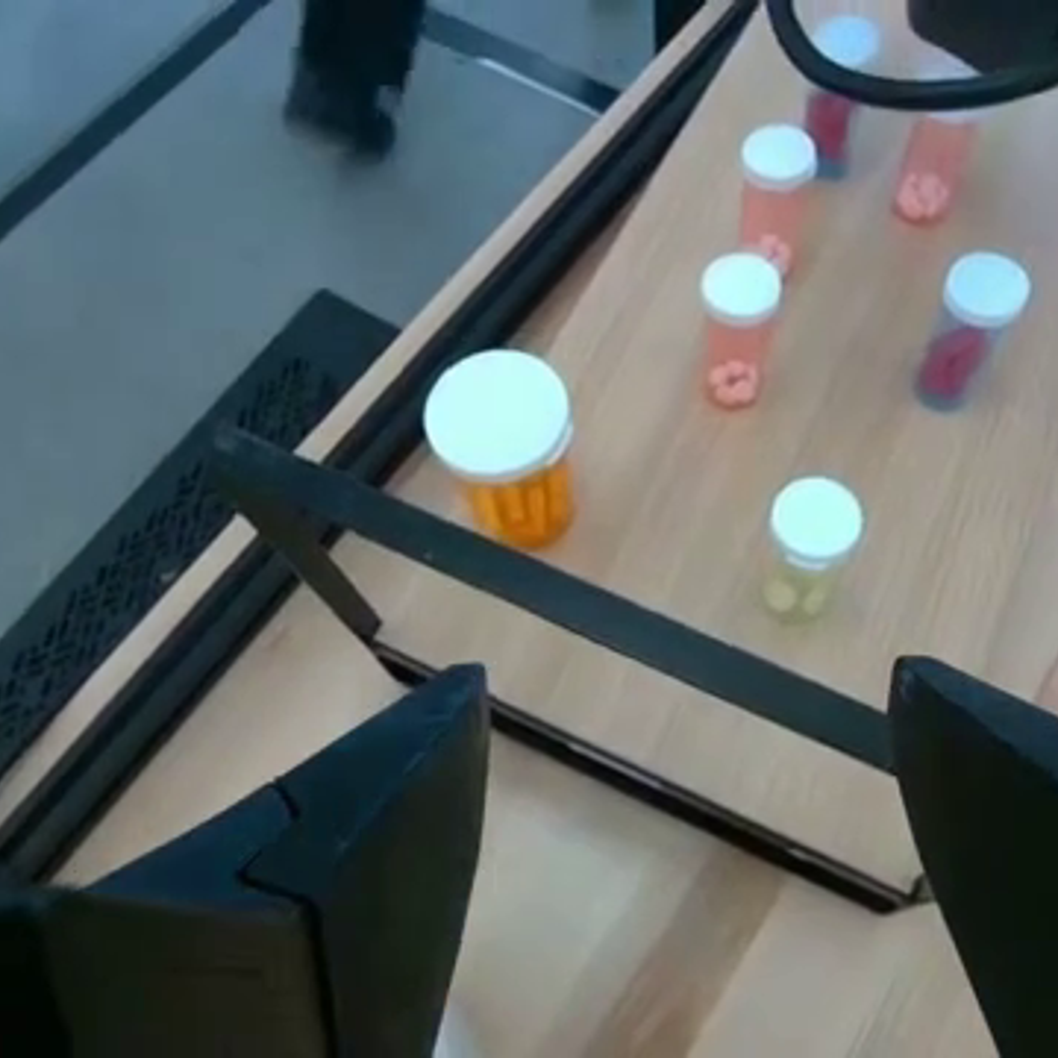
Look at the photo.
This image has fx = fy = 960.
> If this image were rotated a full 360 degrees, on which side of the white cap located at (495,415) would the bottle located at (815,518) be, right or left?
right
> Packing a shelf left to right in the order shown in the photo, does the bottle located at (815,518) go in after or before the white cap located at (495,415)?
after
